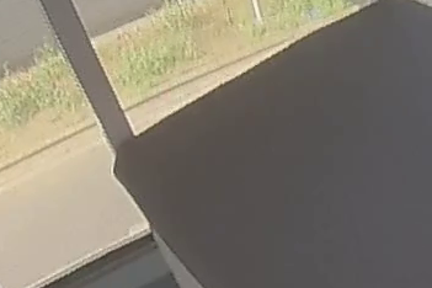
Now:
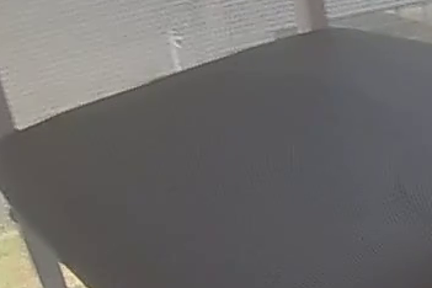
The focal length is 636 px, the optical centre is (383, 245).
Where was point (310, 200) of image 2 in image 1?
[384, 251]
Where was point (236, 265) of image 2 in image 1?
out of view
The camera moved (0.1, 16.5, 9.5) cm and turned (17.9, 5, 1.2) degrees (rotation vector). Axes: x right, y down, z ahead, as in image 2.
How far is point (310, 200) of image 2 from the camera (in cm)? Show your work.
In image 1: (384, 251)
Lens distortion: small
Corrected for the turn = (384, 251) rotated by (-17.9, -5, -1.2) degrees = (329, 458)
Shift in y = 458 − 200 = 258 px
Pixels from centre = 458 − 245 = 213 px
Depth = (focal length × move down − pixels from centre × move ahead) / shift = (636 × 16.5 − 213 × 9.5) / 258 = (10494 − 2023.5) / 258 = 8470.5 / 258 = 32.8 cm
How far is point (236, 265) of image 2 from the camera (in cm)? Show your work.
In image 1: out of view, so can't triangulate
Depth by eye ≈ 28.0 cm
